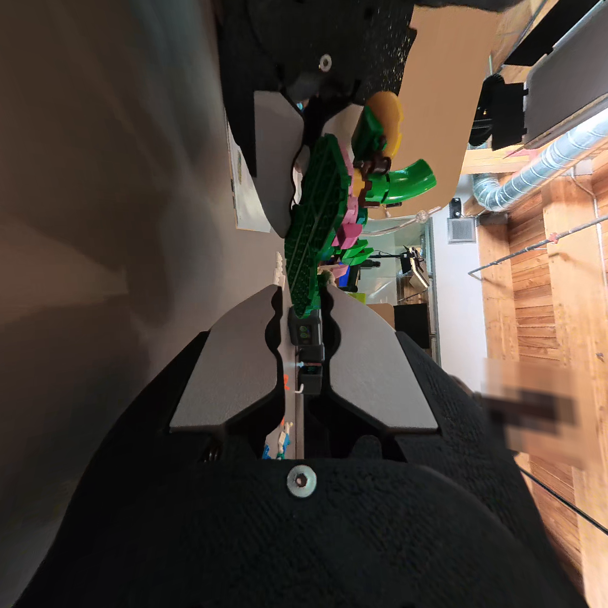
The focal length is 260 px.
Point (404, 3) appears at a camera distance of 109 millimeters.
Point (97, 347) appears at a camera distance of 83 millimeters.
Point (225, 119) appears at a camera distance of 191 millimeters.
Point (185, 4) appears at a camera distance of 139 millimeters.
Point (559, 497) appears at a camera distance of 2322 millimeters.
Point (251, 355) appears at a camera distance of 84 millimeters.
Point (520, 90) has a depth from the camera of 698 millimeters.
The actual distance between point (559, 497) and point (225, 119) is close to 3720 millimeters.
